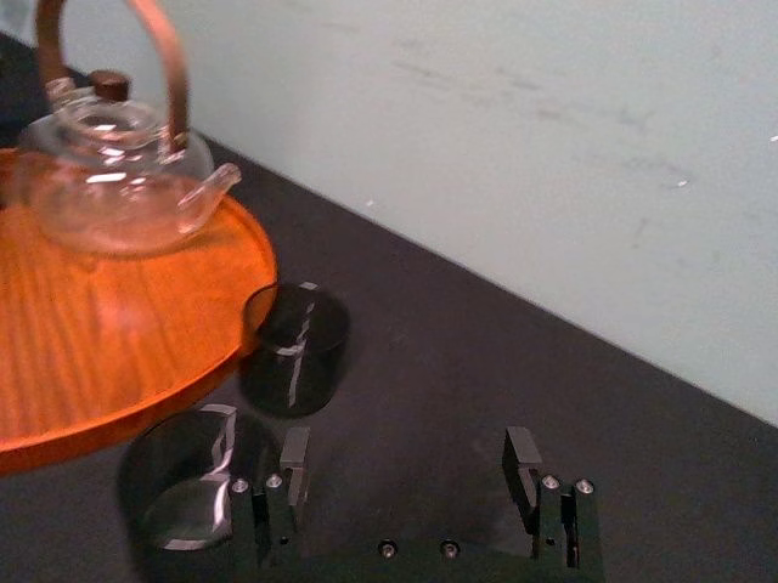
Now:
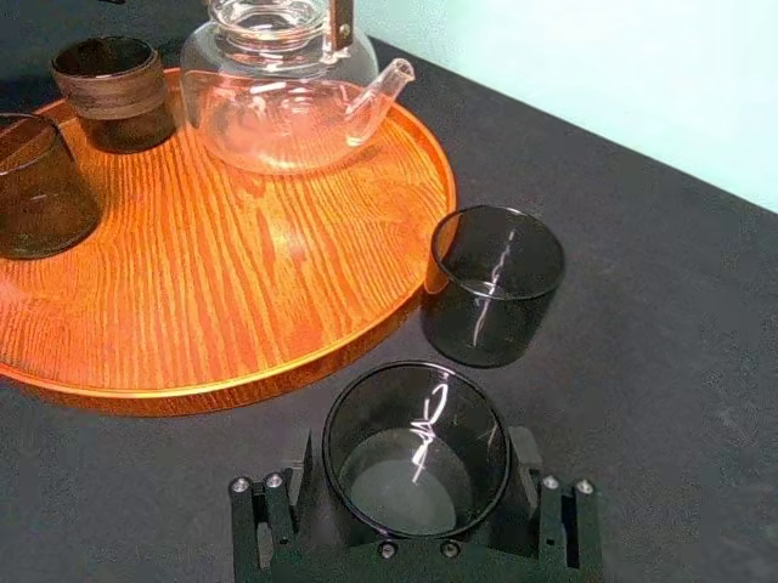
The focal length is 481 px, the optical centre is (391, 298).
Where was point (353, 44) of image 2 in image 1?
[189, 148]
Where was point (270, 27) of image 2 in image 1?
[112, 127]
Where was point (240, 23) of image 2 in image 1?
[82, 121]
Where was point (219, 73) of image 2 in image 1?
[57, 161]
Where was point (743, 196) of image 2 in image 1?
[502, 284]
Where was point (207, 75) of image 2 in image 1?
[44, 162]
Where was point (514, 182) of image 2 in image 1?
[329, 268]
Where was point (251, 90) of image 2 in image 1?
[89, 179]
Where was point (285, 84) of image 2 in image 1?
[124, 175]
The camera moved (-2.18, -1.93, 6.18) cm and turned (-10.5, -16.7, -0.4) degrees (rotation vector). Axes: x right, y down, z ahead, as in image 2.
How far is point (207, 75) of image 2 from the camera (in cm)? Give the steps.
Match in image 1: (44, 162)
Lens distortion: small
With the camera's turn undone = (44, 162) rotated by (10.5, 16.7, 0.4) degrees = (211, 87)
Parallax in y = 87 - 75 = 12 px
Pixels from centre = 87 - 298 = -211 px
Depth = (focal length × move down - pixels from centre × move ahead) / parallax = (481 × (-1.93) - (-211) × 6.18) / 12 = (-928.33 - (-1303.98)) / 12 = 375.65 / 12 = 31.3 cm
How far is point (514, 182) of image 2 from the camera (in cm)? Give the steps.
Match in image 1: (329, 268)
Lens distortion: small
With the camera's turn undone = (329, 268) rotated by (10.5, 16.7, 0.4) degrees = (471, 176)
Parallax in x = 471 - 514 = -43 px
Pixels from centre = 471 - 391 = 80 px
Depth = (focal length × move right - pixels from centre × move ahead) / parallax = (481 × (-2.18) - 80 × 6.18) / (-43) = (-1048.58 - 494.4) / (-43) = -1542.98 / (-43) = 35.9 cm
